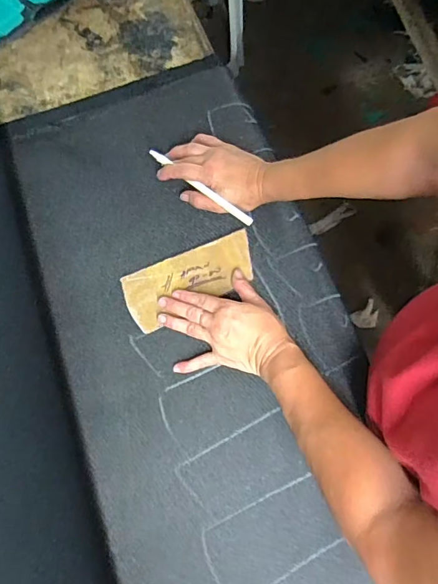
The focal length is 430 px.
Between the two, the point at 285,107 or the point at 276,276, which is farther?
the point at 285,107

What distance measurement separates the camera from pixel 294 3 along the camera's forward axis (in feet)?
4.985

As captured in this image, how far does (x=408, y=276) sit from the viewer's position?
1.361m

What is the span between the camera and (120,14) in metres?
0.623

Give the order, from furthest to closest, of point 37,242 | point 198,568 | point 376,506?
point 37,242 → point 198,568 → point 376,506

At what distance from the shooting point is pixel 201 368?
19.29 inches

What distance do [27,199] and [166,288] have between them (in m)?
0.211

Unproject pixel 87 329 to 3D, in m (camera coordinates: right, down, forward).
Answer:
(-0.155, 0.044, 0.507)

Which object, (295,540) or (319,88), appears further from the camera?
(319,88)

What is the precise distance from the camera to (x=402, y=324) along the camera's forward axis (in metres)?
0.420

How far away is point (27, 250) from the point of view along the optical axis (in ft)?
1.701

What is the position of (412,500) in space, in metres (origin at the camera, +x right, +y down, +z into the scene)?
(0.142, 0.152, 0.317)

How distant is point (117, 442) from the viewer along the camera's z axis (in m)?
0.475

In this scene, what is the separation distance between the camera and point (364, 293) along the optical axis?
1352 millimetres

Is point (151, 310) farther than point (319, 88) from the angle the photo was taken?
No

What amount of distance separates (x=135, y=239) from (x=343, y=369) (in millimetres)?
294

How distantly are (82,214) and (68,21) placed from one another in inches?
11.78

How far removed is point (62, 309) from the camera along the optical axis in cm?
51.1

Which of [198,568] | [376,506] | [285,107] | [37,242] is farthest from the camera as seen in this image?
[285,107]

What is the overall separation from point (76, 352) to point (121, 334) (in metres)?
0.055

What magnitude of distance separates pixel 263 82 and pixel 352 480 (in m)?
1.405

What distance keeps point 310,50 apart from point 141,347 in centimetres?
138.1

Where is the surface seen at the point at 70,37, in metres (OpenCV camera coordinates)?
(-0.207, -0.356, 0.605)
